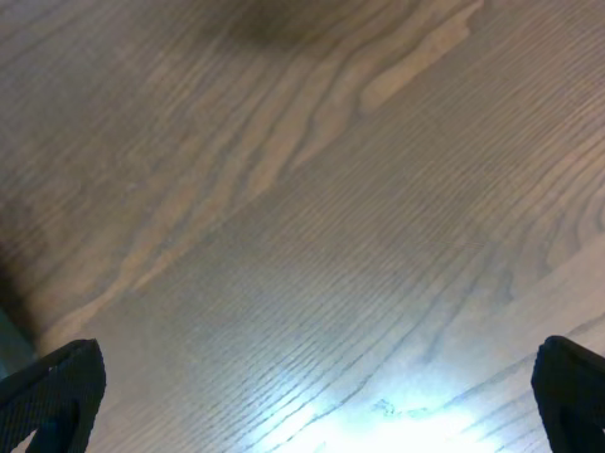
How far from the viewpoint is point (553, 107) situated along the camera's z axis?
29.5 cm

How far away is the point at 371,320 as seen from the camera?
1.017ft

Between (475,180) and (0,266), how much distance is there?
0.374 m

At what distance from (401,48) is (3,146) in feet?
1.036

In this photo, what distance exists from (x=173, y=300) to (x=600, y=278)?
0.326m

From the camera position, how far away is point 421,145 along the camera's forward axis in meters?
0.303

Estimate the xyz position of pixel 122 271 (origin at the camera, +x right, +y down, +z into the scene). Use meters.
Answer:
(-0.139, 0.035, 0.321)

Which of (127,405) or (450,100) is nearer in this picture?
(450,100)

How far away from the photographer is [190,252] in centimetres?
31.7

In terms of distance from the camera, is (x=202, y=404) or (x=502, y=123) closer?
(x=502, y=123)

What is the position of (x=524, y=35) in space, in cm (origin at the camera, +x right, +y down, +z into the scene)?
(16.6, -14.2, 29.5)

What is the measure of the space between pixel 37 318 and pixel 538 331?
389 mm

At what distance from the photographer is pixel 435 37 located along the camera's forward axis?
0.981ft

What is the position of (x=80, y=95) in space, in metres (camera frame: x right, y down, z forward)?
(-0.171, -0.101, 0.319)

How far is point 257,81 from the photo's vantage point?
1.014 feet

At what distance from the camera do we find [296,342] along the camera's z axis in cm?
31.4

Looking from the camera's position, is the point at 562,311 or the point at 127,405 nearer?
the point at 562,311

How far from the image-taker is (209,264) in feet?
1.039

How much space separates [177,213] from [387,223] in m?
0.160

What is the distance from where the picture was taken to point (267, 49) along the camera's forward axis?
0.308m

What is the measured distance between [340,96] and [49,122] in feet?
0.739
